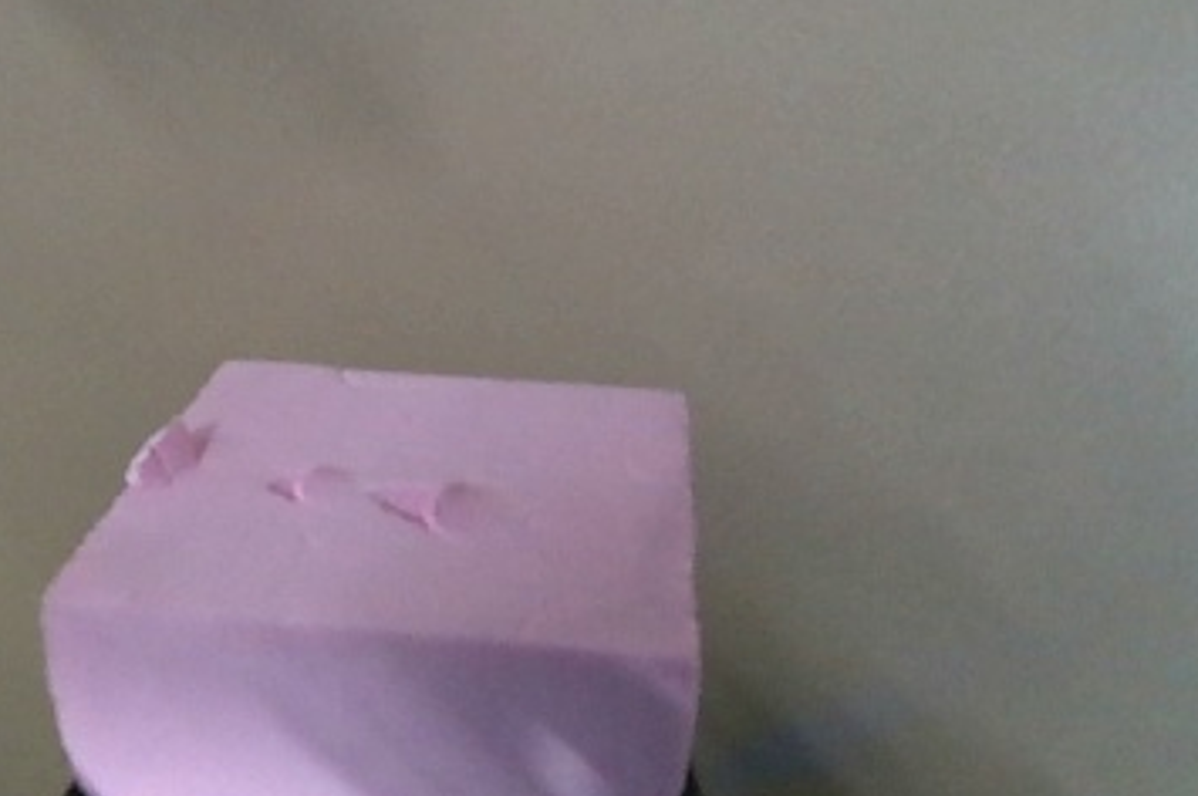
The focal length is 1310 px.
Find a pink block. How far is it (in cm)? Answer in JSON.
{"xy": [372, 635], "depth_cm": 11.8}
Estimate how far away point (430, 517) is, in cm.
13.5
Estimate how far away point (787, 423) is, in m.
0.345
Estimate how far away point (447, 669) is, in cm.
11.8
